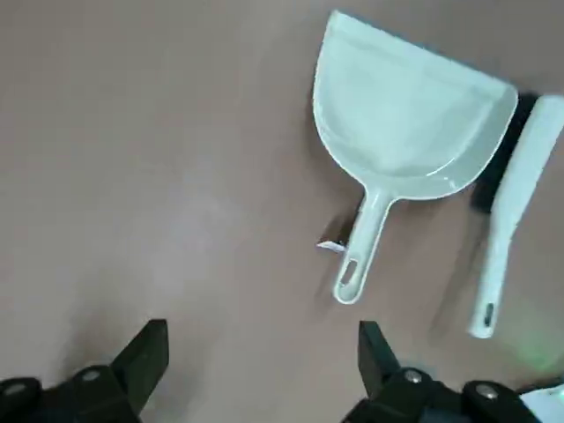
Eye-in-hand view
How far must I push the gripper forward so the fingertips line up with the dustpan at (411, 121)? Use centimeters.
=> approximately 27.4cm
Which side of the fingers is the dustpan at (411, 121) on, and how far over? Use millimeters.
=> right: 158mm
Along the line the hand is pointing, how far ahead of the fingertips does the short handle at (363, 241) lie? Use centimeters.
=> approximately 23.3cm
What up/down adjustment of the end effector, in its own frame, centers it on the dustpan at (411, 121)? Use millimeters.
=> up: 132mm
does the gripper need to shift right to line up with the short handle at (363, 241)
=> yes
